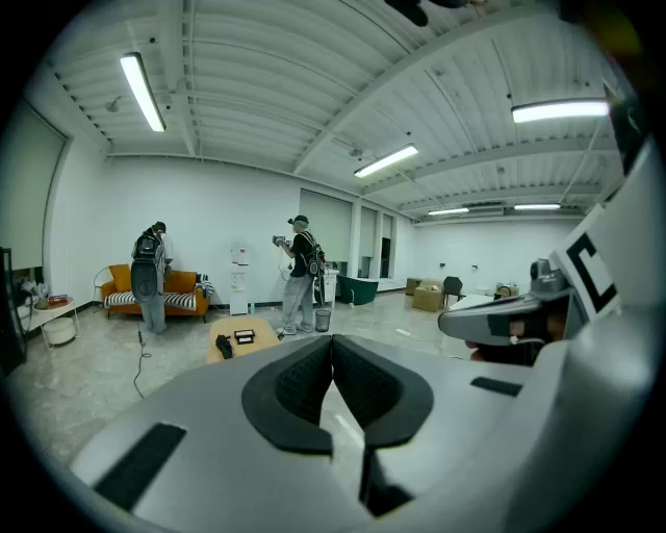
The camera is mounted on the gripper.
1. Which is nearer in depth, the surface at <295, 213> or the surface at <387, 214>?
The surface at <295, 213>, I think.
2. Out of the spot at <223, 345> and the surface at <399, 294>, which one is the farther away?
It would be the surface at <399, 294>.
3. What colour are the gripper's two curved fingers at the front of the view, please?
Black
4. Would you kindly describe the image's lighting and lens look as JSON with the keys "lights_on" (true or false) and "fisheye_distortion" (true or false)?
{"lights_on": true, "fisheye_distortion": true}
5. Quick sanity check: the surface at <411, 320> more than 20 ft out from the camera? (Y/N)
N
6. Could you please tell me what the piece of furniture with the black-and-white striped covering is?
It is a sofa.
